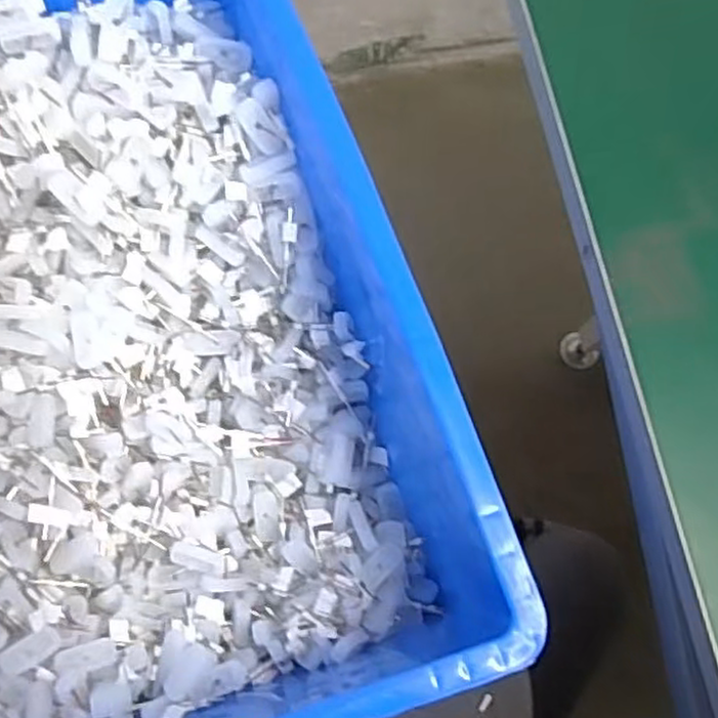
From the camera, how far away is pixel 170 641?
0.493 meters

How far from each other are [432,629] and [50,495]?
31.3 centimetres

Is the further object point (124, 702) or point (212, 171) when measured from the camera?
point (212, 171)

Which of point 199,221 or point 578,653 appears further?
point 578,653

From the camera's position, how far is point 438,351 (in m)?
0.437

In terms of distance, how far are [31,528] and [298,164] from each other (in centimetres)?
33.5

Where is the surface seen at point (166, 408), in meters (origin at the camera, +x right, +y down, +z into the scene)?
(-0.151, 0.042, 0.548)

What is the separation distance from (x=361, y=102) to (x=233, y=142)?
2.683ft

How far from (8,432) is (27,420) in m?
0.017

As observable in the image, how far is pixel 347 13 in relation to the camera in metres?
1.195

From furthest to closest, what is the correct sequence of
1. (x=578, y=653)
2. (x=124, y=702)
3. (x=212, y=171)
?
(x=578, y=653)
(x=212, y=171)
(x=124, y=702)

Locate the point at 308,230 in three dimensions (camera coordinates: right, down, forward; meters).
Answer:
(-0.043, -0.094, 0.573)

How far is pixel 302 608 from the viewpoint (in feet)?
1.744

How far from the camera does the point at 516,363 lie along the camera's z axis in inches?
50.02

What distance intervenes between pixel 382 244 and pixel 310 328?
0.155 meters

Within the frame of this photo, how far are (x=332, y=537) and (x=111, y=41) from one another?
0.398 meters

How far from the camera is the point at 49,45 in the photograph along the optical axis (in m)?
0.533

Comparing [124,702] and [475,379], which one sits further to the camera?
[475,379]

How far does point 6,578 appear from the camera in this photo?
486 mm

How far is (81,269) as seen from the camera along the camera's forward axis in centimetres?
56.0

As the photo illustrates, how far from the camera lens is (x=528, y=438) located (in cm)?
124.3

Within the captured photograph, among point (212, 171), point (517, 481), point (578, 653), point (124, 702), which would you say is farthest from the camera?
point (517, 481)

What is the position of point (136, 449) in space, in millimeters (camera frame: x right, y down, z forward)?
(-186, 78, 579)
